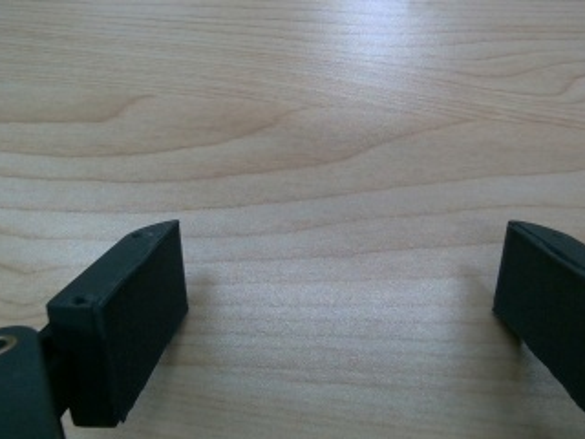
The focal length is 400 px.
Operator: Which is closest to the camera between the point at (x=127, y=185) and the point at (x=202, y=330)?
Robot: The point at (x=202, y=330)
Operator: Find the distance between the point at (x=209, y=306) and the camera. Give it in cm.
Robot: Approximately 10.3 centimeters
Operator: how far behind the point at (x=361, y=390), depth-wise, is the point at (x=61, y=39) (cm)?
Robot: Approximately 6.4 centimeters
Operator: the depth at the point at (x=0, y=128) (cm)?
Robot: Approximately 13.4 centimeters
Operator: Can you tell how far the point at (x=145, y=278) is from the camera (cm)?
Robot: Approximately 7.2 centimeters
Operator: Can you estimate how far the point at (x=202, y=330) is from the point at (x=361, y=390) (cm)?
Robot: Approximately 4.1 centimeters
